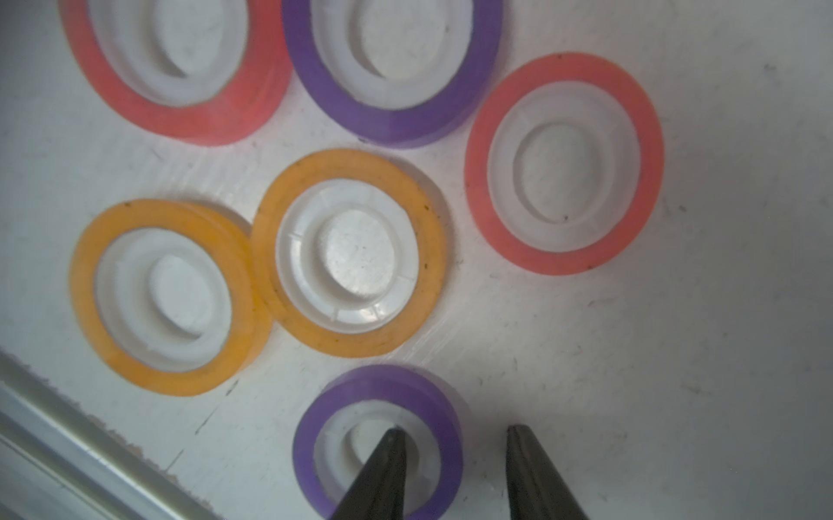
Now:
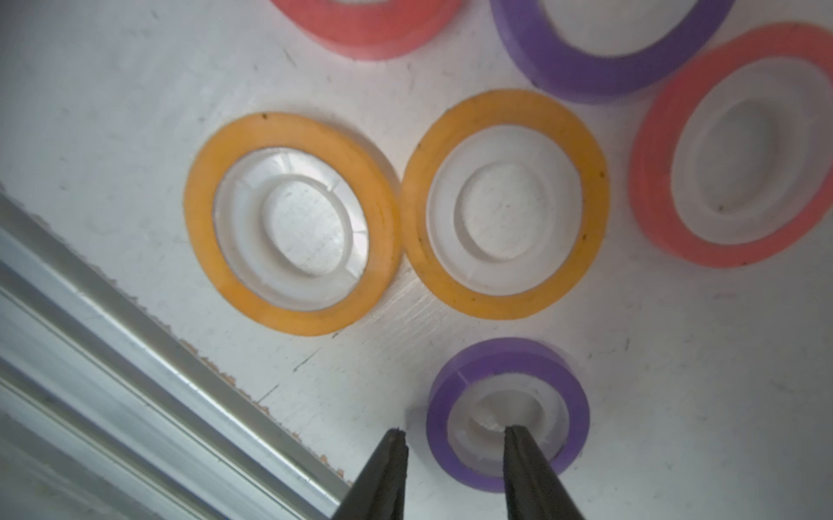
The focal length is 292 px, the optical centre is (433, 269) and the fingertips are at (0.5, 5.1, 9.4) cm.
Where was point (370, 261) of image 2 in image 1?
[234, 315]
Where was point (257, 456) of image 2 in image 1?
out of view
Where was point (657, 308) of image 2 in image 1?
[533, 324]
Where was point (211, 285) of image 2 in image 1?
[100, 359]
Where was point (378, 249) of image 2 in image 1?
[239, 304]
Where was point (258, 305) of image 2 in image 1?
[144, 372]
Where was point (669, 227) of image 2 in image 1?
[505, 245]
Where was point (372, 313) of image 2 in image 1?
[255, 366]
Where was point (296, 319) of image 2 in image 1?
[180, 380]
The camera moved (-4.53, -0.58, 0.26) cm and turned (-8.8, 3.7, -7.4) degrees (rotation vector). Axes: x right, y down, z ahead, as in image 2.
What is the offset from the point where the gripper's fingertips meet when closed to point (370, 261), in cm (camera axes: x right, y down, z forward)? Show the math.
In image 1: (234, 315)
Lens distortion: small
Corrected for the turn = (234, 315) rotated by (8.8, -3.7, 7.4) degrees = (205, 243)
Shift in x = 205 − 370 = -165 px
Pixels from centre = 205 − 433 = -228 px
Depth = (focal length × move right − pixels from centre × move ahead) / shift = (292 × (-4.53) − (-228) × 0.26) / (-165) = (-1322.76 − (-59.28)) / (-165) = -1263.48 / (-165) = 7.7 cm
Right of the camera = (x − centre x) × depth / focal length = (370 − 433) × 7.7 / 292 = -1.7 cm
Down from the camera = (y − centre y) × depth / focal length = (261 − 269) × 7.7 / 292 = -0.2 cm
From the fingertips = (right, down, depth) − fingertips = (-1.7, -0.2, 7.7) − (0.5, 5.1, 9.4) = (-2.2, -5.3, -1.7) cm
Between the fingers? no
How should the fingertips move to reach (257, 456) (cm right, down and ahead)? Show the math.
In image 1: out of view, so can't triangulate
Estimated depth ≈ 10.4 cm
Right of the camera ≈ -6.3 cm
Down from the camera ≈ 6.2 cm
From the fingertips = (right, down, depth) − fingertips = (-6.3, 6.2, 10.4) − (0.5, 5.1, 9.4) = (-6.8, 1.1, 1.0) cm
Between the fingers? no
